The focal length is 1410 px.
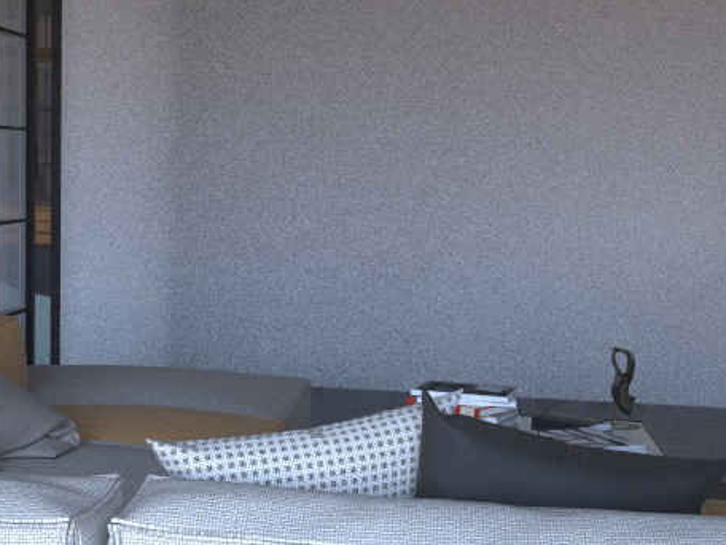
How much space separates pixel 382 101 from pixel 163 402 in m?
2.98

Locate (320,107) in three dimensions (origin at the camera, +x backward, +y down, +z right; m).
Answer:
(-6.87, -0.78, -0.21)

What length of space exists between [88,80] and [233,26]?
76 cm

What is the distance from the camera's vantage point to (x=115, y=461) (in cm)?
312

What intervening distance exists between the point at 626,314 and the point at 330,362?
1.45 m

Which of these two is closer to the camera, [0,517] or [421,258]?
[0,517]

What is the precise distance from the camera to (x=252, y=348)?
275 inches

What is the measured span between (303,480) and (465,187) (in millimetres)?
4900

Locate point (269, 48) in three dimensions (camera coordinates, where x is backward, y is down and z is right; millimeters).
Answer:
(-6861, -1063, -449)

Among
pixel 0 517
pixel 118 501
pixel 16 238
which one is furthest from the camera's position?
pixel 16 238

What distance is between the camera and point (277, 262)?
22.7ft

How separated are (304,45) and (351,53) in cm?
22

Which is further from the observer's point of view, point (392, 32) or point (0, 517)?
point (392, 32)

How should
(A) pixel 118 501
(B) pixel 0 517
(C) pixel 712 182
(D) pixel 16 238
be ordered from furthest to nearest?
(C) pixel 712 182
(D) pixel 16 238
(A) pixel 118 501
(B) pixel 0 517

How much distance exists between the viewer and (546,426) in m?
3.84

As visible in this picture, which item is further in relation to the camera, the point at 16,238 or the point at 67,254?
the point at 67,254

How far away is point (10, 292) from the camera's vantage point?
18.8 ft

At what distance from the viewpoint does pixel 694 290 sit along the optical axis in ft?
22.3

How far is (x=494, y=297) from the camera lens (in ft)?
22.6

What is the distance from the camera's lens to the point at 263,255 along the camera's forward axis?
22.8ft

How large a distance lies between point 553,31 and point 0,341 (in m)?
3.70

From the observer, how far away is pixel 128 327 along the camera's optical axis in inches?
276

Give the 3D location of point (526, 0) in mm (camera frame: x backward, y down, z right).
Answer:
(-6769, -1257, 756)
